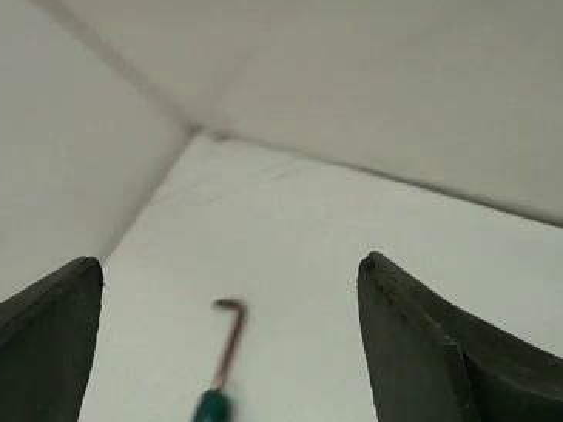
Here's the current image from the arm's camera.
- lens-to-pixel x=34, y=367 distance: 101 mm
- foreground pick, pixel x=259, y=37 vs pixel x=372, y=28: pixel x=372, y=28
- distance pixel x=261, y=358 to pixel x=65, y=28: 422 mm
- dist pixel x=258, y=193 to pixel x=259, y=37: 214 mm
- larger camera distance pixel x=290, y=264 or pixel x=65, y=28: pixel x=65, y=28
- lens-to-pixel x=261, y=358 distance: 525 mm
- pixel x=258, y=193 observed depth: 647 mm
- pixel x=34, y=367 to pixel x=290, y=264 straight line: 466 mm
